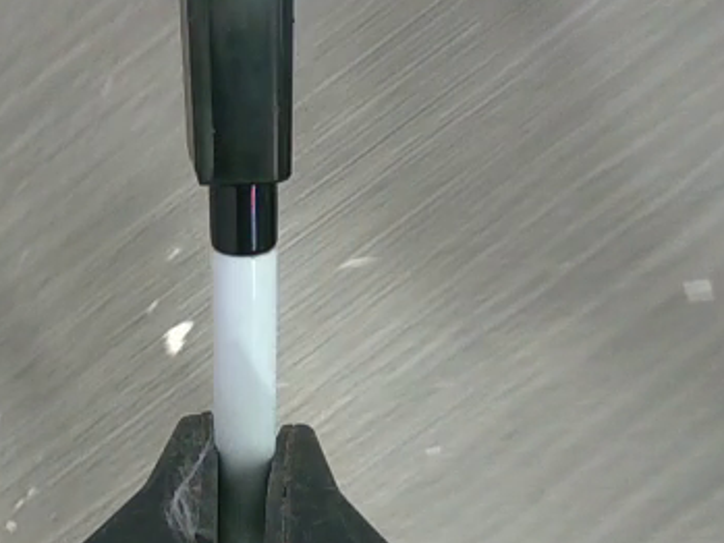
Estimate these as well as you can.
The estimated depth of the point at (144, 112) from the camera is 10.0 inches.
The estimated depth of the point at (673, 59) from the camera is 11.8 inches.
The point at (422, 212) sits 11.0 inches from the camera.
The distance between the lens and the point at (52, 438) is 9.8 inches.
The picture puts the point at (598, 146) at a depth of 11.5 inches.
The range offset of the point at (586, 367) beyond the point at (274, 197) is 7.5 inches.
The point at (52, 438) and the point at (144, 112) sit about 4.3 inches from each other.
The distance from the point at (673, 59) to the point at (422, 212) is 4.0 inches.
